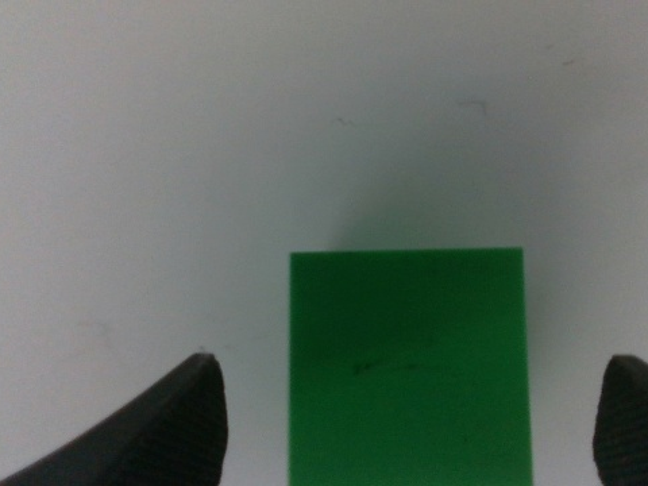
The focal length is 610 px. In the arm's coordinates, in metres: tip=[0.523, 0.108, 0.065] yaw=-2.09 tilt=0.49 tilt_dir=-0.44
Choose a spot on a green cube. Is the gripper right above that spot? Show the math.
Green cube: pixel (409, 365)
Spot straight below the gripper: (410, 397)
Error right in the picture ≈ 0.000 m
Error up in the picture ≈ 0.007 m
Picture right, in the arm's axes = (cos(yaw), sin(yaw)) = (cos(-2.09), sin(-2.09)) = (-0.496, -0.868)
Picture up, in the arm's axes = (-sin(yaw), cos(yaw)) = (0.868, -0.496)
Move = error right × picture right + error up × picture up = 0.000 × (-0.496, -0.868) + 0.007 × (0.868, -0.496) = (0.006, -0.003) m
Goal = tip + move = (0.523, 0.108) + (0.006, -0.003) = (0.529, 0.105) m
Length of the move = √(0.006² + (-0.003)²) = 0.007 m
Lined up (within 0.02 m)? 0.007 < 0.02, so yes
